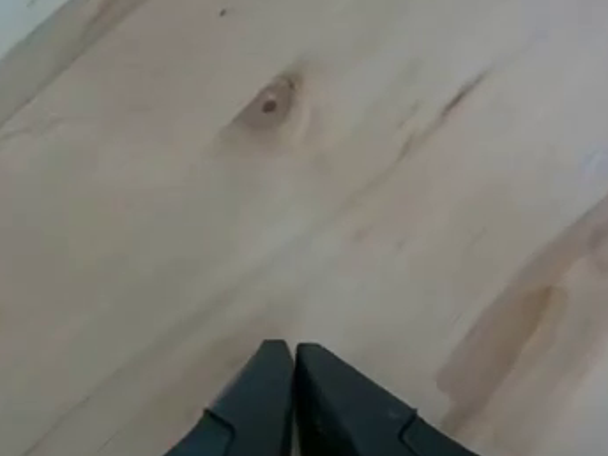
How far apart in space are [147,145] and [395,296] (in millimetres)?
58

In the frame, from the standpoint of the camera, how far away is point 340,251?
4.58 inches

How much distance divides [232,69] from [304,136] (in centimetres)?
2.1

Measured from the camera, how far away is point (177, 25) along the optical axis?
0.402 ft

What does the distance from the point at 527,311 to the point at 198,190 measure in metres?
0.071

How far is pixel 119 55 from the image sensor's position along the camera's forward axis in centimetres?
11.9

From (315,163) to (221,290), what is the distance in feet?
0.107

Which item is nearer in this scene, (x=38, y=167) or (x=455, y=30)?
(x=38, y=167)

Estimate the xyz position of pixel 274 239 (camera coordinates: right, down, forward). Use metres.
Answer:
(-0.006, 0.002, 0.115)

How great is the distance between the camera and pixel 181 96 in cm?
11.9

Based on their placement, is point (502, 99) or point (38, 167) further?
point (502, 99)

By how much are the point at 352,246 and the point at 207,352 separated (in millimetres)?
36

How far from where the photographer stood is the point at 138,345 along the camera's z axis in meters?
0.105

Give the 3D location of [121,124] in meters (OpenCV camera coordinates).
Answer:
(-0.037, -0.021, 0.115)

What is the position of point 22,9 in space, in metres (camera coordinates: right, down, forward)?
(-0.059, -0.046, 0.117)

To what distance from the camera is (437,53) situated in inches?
5.16

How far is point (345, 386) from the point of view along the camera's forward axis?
85mm

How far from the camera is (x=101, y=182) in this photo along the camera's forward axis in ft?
0.365

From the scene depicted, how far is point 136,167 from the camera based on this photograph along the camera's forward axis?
0.372ft

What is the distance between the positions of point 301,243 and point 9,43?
73mm
